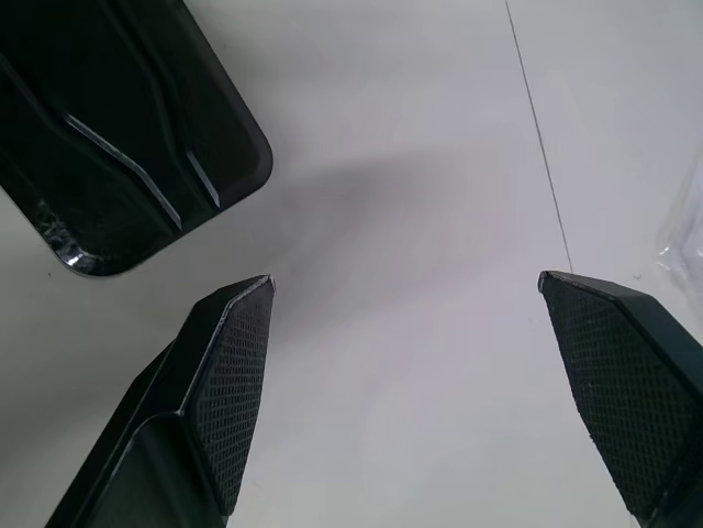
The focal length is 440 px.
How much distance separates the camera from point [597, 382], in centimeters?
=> 8 centimeters
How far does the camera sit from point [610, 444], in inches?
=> 3 inches
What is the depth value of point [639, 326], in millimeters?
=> 67 millimeters
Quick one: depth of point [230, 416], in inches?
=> 3 inches
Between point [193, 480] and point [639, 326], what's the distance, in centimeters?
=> 7 centimeters
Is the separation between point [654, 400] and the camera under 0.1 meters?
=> Yes
